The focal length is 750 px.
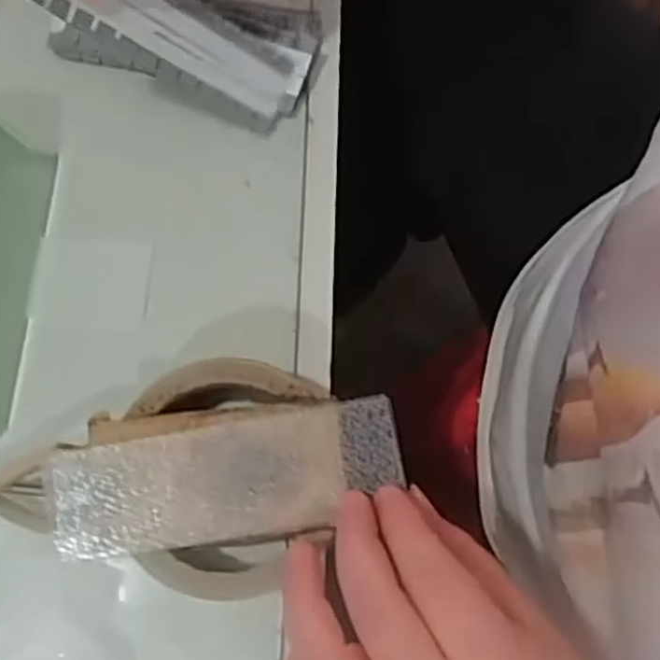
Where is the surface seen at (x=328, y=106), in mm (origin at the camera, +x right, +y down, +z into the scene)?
(-2, -114, 388)

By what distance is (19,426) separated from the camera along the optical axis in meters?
0.333

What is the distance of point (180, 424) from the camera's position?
11.57 inches

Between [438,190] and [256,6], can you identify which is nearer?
[256,6]

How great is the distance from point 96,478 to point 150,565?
40 millimetres

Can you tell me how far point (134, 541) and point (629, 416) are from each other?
0.192 metres

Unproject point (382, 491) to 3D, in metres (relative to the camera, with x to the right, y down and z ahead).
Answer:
(0.019, 0.061, 0.281)

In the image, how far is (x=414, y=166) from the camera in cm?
59.0

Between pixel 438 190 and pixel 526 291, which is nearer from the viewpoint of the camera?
pixel 526 291

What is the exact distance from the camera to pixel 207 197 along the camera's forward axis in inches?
14.52

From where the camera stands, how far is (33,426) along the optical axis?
334mm

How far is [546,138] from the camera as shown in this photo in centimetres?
57.2

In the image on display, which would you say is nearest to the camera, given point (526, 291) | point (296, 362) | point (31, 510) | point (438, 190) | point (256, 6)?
point (31, 510)

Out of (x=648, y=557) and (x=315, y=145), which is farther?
(x=315, y=145)

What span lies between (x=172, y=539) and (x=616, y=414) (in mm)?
177

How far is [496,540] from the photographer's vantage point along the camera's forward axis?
0.470m

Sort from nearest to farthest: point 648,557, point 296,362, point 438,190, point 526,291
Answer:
point 648,557 < point 296,362 < point 526,291 < point 438,190

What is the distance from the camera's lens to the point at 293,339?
13.83 inches

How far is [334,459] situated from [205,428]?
0.052 m

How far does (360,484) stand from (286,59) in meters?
0.217

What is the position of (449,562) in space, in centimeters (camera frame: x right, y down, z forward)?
(4.0, 7.9, 25.5)

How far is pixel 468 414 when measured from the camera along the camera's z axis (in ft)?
2.030

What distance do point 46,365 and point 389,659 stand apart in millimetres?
204
